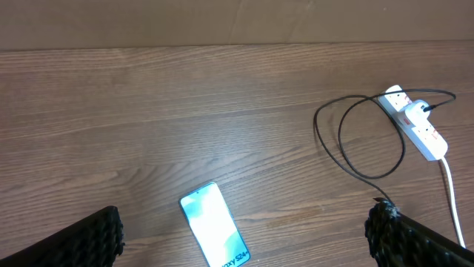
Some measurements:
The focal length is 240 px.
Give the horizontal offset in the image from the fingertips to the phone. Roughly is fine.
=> Left by 6 cm
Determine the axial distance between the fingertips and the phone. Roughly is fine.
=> 27 cm
